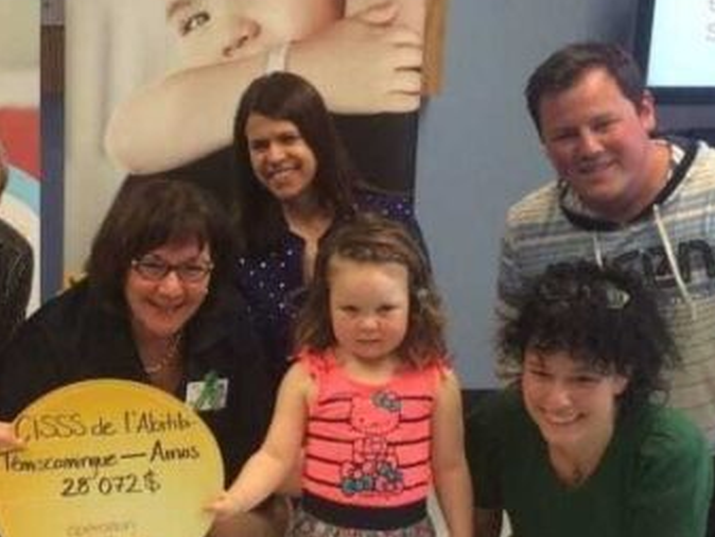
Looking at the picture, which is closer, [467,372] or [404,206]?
[404,206]

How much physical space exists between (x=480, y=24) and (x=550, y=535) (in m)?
1.91

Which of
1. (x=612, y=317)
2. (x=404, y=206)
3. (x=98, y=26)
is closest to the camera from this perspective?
(x=612, y=317)

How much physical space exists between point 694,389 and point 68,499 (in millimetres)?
1042

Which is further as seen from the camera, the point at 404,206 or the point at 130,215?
the point at 404,206

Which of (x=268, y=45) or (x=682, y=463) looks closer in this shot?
(x=682, y=463)

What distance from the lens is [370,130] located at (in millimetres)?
3428

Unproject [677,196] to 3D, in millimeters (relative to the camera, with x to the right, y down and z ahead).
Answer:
(499, -113, 2184)

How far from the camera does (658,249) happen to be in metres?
2.18

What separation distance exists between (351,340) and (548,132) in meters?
0.48

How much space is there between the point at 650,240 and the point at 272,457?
0.70m

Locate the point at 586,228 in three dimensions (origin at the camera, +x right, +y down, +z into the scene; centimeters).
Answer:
(36, -6, 221)

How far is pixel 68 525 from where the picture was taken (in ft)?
6.29

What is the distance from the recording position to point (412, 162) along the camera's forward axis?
3545mm

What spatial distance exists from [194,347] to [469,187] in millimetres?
1762

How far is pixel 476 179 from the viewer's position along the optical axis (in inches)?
148

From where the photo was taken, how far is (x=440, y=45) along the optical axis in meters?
3.58

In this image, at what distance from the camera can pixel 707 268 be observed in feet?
7.15

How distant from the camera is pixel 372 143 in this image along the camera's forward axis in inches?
135

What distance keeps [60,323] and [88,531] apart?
0.37 m

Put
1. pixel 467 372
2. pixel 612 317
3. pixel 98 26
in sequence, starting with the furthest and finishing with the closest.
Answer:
pixel 467 372
pixel 98 26
pixel 612 317

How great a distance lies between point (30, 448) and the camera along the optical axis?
1.89 m

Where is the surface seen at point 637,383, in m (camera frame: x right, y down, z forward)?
(0.40, 0.17, 1.98)
